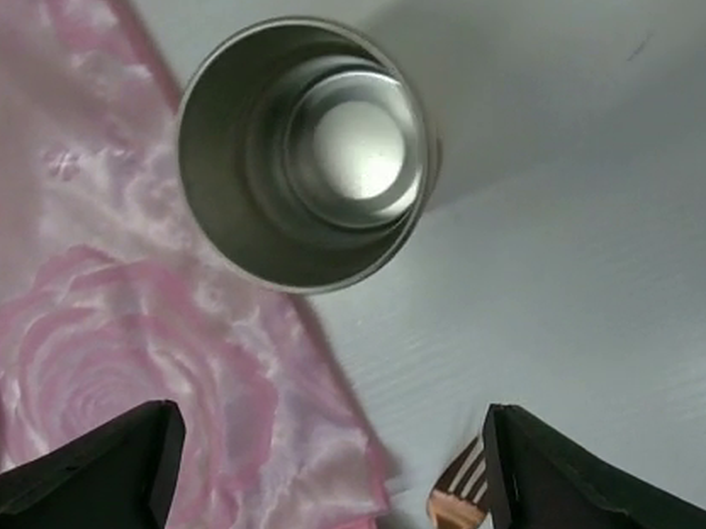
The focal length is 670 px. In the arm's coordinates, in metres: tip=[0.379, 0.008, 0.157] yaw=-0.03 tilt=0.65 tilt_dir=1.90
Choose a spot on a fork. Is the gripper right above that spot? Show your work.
Fork: at (460, 492)
Going straight down, the gripper lands at: (428, 295)
Error right in the image ≈ 0.018 m
Error up in the image ≈ -0.090 m
Image right, in the arm's axes = (cos(yaw), sin(yaw)) = (cos(-0.03), sin(-0.03)) = (1.000, -0.030)
Image up, in the arm's axes = (-sin(yaw), cos(yaw)) = (0.030, 1.000)
Move = error right × image right + error up × image up = 0.018 × (1.000, -0.030) + (-0.090) × (0.030, 1.000) = (0.015, -0.091) m
Goal = tip + move = (0.379, 0.008) + (0.015, -0.091) = (0.394, -0.083) m
Distance to move = √(0.015² + (-0.091)²) = 0.092 m
Lined up (within 0.02 m)? 0.092 ≥ 0.02, so no
